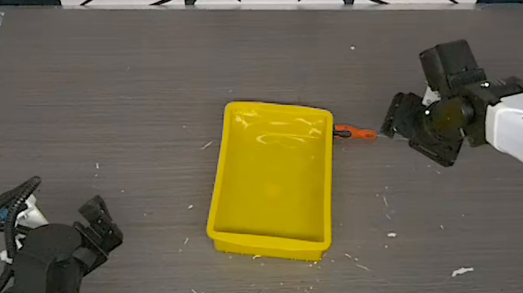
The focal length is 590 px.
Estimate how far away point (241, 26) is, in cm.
127.3
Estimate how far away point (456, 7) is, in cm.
127.5
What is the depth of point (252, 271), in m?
0.893
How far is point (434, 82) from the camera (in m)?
0.769
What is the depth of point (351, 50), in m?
1.174
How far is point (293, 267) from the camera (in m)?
0.891
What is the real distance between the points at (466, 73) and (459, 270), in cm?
33.4
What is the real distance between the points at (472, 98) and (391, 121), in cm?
20.2
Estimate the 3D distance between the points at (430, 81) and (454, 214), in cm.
29.1
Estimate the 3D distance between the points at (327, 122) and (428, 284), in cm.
28.5
